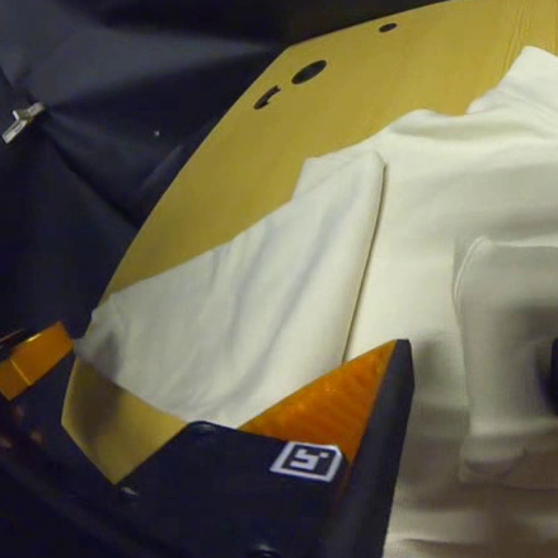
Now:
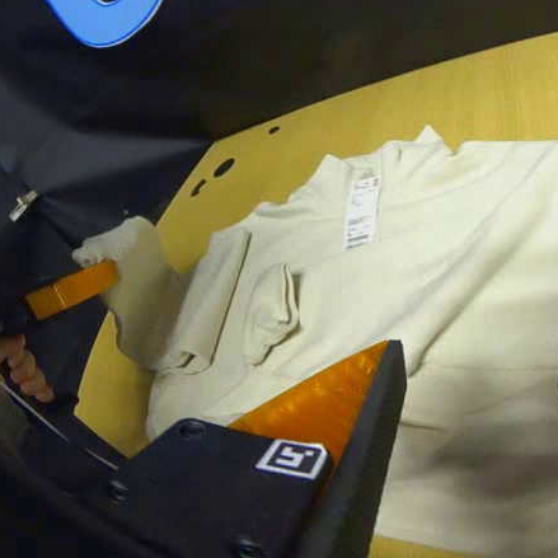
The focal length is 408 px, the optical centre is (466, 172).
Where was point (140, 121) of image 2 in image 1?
[194, 9]
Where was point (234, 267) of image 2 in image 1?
[362, 225]
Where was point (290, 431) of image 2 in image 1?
on the gripper
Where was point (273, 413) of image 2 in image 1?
on the gripper
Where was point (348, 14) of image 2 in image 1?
out of view
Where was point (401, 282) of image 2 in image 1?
out of view
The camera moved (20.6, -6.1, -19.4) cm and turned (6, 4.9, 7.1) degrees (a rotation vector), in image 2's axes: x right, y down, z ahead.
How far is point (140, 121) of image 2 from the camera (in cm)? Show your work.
In image 1: (194, 9)
Lens distortion: too large to triangulate
Depth ≈ 67.9 cm
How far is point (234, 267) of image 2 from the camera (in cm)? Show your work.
In image 1: (362, 225)
Lens distortion: too large to triangulate
Depth ≈ 43.3 cm
